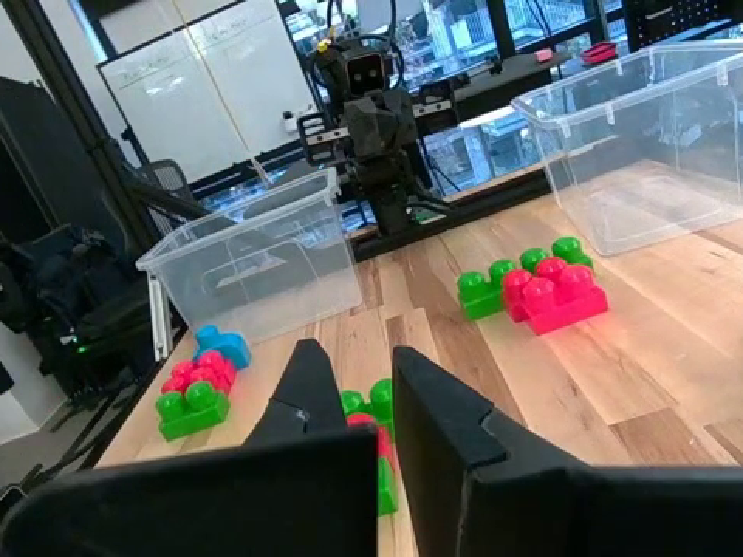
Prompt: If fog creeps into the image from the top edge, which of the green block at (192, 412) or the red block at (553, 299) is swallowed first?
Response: the red block

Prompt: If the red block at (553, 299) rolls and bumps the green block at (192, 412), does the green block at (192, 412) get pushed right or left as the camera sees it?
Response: left

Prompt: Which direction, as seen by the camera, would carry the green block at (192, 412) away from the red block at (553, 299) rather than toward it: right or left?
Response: left

